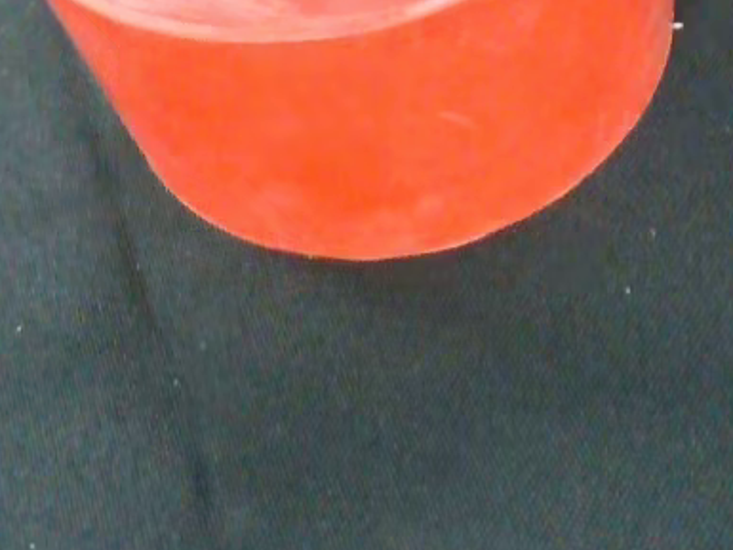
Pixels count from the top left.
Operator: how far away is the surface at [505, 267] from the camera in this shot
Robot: 17.2 centimeters
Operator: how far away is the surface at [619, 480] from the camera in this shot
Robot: 15.4 centimeters
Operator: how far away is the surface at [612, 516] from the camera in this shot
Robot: 15.2 centimeters
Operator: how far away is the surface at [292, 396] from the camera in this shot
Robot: 16.8 centimeters
